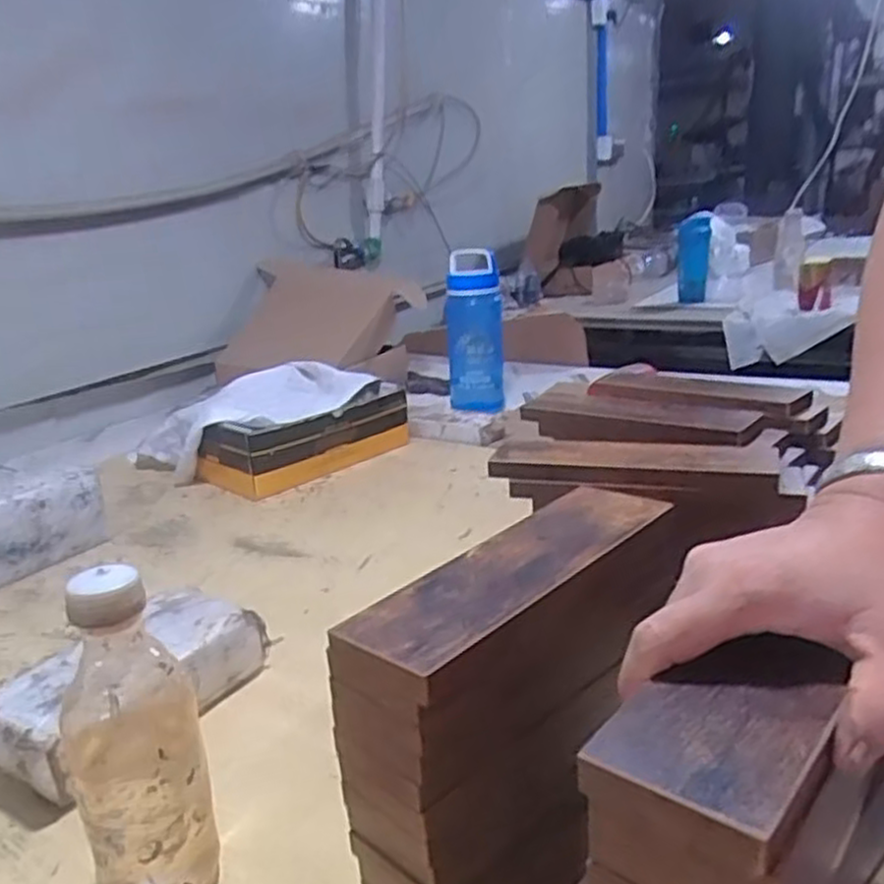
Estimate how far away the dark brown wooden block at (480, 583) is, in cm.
39.5
